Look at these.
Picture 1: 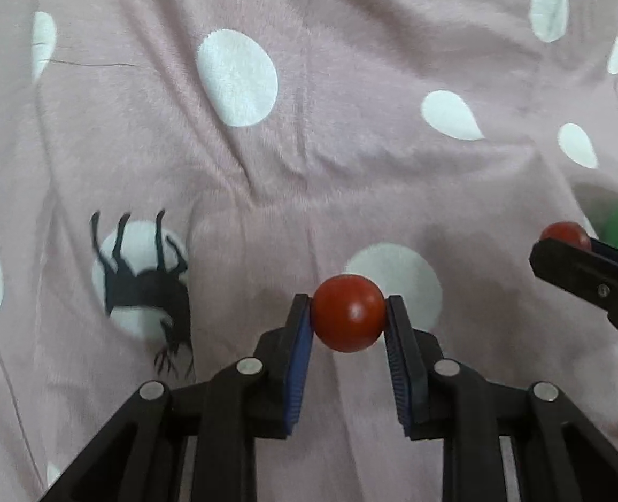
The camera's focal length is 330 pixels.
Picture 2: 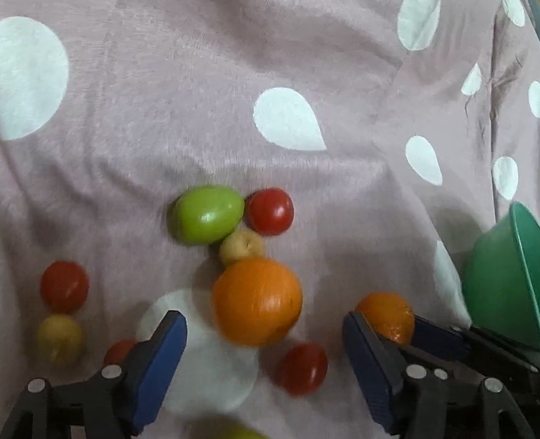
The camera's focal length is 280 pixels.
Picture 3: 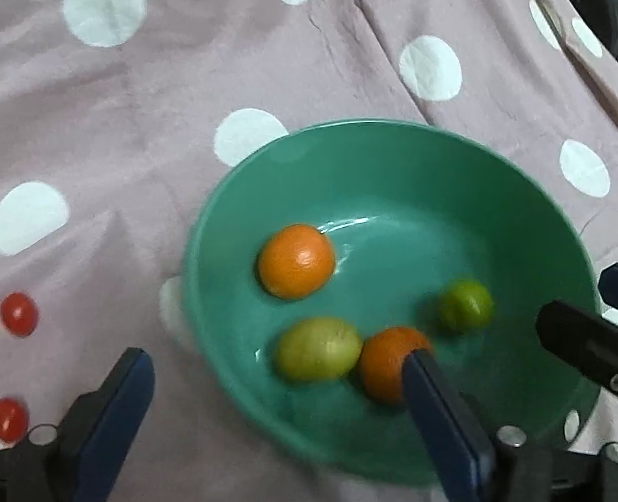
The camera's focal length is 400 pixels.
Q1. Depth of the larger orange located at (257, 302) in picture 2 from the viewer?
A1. 11.8 cm.

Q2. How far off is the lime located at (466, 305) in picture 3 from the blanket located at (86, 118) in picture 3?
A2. 30.5 cm.

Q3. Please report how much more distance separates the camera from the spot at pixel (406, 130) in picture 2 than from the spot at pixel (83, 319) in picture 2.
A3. 18.5 cm.

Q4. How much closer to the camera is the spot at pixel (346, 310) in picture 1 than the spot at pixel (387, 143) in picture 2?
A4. 18.3 cm.

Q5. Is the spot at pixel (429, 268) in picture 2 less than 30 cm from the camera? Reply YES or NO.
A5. YES.

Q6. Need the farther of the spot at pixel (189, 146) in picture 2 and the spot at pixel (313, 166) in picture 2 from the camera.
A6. The spot at pixel (313, 166) in picture 2.

